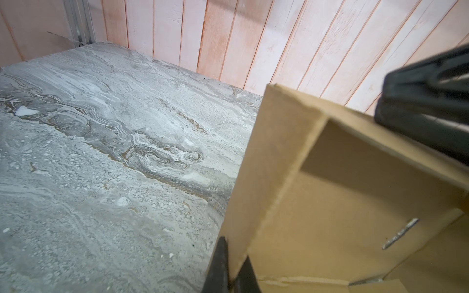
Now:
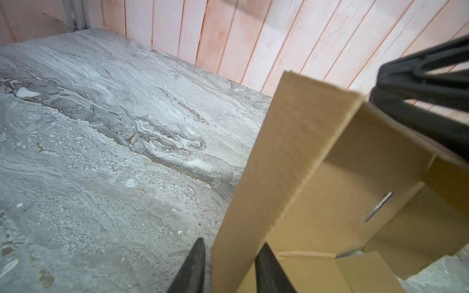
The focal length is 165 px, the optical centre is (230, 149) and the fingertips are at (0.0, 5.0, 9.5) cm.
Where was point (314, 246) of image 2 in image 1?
[321, 269]
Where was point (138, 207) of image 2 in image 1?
[129, 228]
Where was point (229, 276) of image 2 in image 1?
out of view
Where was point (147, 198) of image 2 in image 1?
[139, 217]
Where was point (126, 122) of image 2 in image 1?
[122, 136]
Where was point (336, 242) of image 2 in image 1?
[348, 269]
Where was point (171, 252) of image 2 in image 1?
[160, 279]
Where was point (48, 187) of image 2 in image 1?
[37, 209]
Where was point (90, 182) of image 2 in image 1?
[80, 202]
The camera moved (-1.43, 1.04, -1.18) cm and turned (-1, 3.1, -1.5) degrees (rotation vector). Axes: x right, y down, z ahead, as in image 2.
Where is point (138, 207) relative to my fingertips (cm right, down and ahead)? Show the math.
Same point in image 1: (129, 228)
Lens distortion: small
Without the rotation = (129, 228) rotated by (1, -3.1, 1.5) degrees = (115, 224)
Parallax in x = 115 − 138 = -23 px
Pixels from centre = 115 − 230 = -115 px
Depth = (focal length × move right − pixels from centre × move ahead) ÷ parallax = (165 × (-1.43) − (-115) × (-1.18)) ÷ (-23) = (-235.95 − 135.7) ÷ (-23) = -371.65 ÷ (-23) = 16.2 cm
Right of the camera ≈ -9.0 cm
Down from the camera ≈ 5.4 cm
From the fingertips = (right, down, depth) − fingertips = (-9.0, 5.4, 16.2) − (0.0, 5.0, 9.5) = (-9.0, 0.4, 6.7) cm
Between the fingers? no
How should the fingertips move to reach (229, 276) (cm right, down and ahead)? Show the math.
Same point in image 1: out of view, so can't triangulate
Depth ≈ 10.2 cm
Right of the camera ≈ 0.0 cm
Down from the camera ≈ 7.4 cm
From the fingertips = (right, down, depth) − fingertips = (0.0, 7.4, 10.2) − (0.0, 5.0, 9.5) = (0.0, 2.4, 0.7) cm
Between the fingers? no
